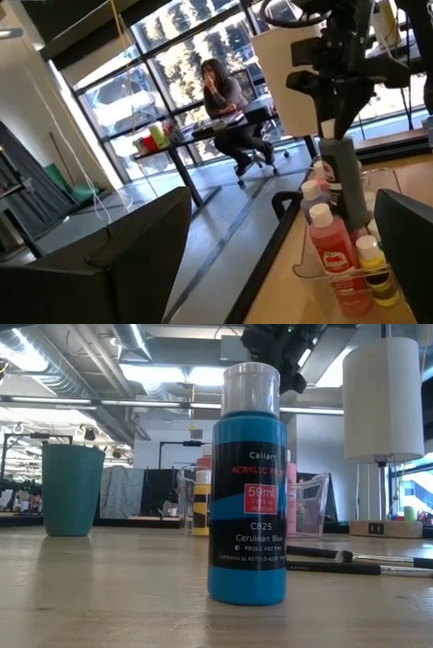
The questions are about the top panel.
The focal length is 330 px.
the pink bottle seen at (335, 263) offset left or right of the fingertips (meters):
right by 0.10
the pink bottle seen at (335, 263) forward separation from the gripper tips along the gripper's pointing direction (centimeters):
26
